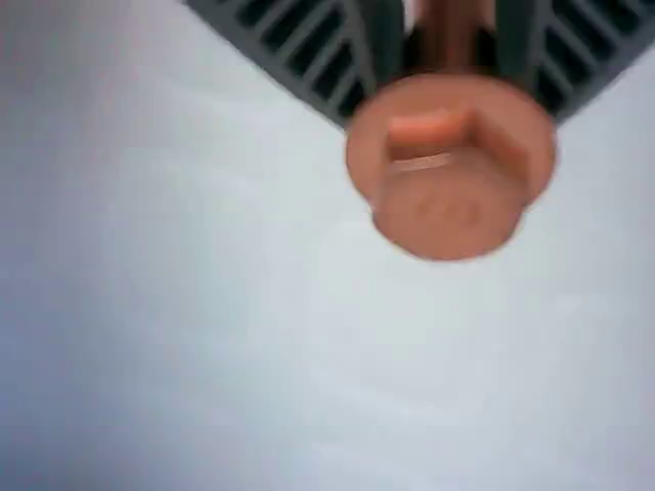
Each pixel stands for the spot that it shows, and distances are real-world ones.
How far is it from point 472,395 over to point 442,465?
Around 4.3 cm.
Report the depth value at point 62,283.
Maybe 26.8 cm.
how far away is point 176,476 from the camera in this shot
It's 24.6 cm away.
Depth estimate for point 442,465, please.
Somewhere near 26.1 cm.
Estimate the distance that separates point 176,476 and point 62,283.
I'd say 12.6 cm.
What is the distance between the camera and point 604,455?
Roughly 27.1 cm from the viewpoint.
Work out how far point 472,395 is from the camera's viewpoint.
Its depth is about 27.4 cm.
